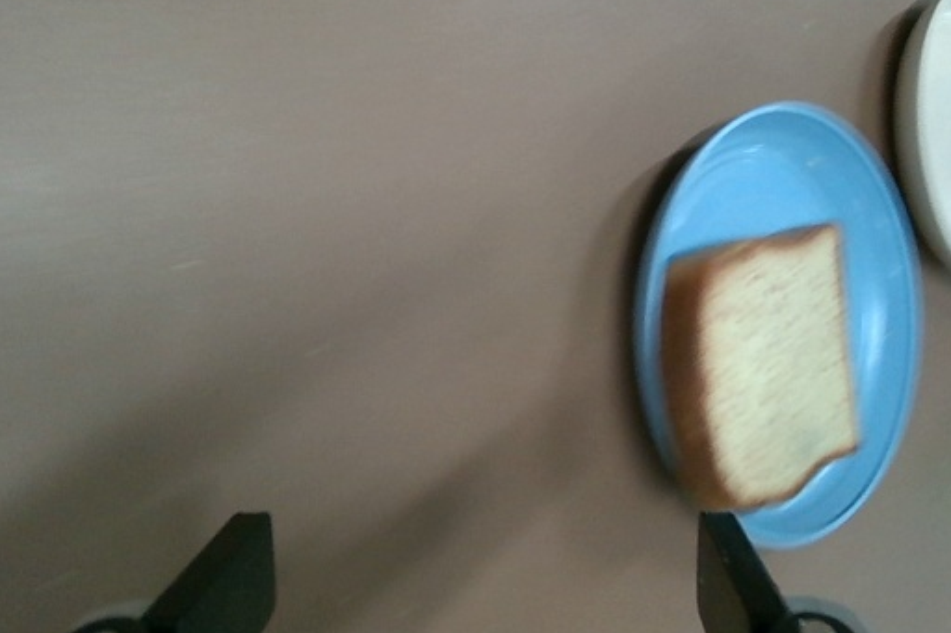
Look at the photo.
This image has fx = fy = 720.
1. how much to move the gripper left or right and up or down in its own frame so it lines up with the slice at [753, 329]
Right 10.0 cm; up 2.0 cm.
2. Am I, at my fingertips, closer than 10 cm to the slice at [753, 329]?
No.
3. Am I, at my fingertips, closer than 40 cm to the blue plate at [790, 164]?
Yes.
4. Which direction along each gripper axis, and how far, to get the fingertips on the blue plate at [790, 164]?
Right 13.7 cm; up 9.0 cm; forward 20.1 cm.
